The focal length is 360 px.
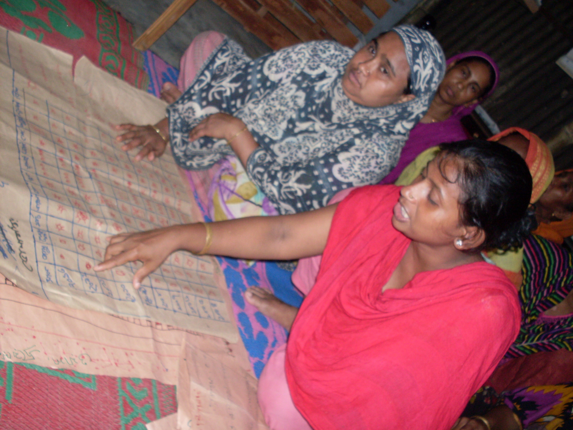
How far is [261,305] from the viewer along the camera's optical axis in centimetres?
143

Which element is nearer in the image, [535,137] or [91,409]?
[91,409]

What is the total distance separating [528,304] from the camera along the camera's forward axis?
1.78 m

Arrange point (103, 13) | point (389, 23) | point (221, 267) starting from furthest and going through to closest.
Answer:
point (389, 23) > point (103, 13) > point (221, 267)

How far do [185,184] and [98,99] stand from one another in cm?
45

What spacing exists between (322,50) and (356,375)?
1233mm

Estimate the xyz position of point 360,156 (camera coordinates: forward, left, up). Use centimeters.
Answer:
(134, -27, 22)

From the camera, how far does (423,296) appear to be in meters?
1.02

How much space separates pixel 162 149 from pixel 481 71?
1.92 meters

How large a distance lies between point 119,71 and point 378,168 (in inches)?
47.3

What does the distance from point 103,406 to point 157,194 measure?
735mm

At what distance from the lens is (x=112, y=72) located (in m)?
1.56

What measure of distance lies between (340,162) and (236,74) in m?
0.61

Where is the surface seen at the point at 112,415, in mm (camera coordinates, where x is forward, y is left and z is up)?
(809, 393, -451)

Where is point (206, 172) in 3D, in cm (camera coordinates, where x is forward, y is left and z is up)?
(167, 37, 20)

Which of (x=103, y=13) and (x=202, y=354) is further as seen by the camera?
(x=103, y=13)

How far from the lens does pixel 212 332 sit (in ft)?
3.77

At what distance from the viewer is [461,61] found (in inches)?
88.9

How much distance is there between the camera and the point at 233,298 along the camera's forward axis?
137 centimetres

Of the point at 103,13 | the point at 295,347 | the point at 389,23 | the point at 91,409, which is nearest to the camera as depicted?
the point at 91,409

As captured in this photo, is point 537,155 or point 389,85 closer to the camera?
point 389,85

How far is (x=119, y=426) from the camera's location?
2.65 feet

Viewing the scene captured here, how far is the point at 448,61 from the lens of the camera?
2.43m
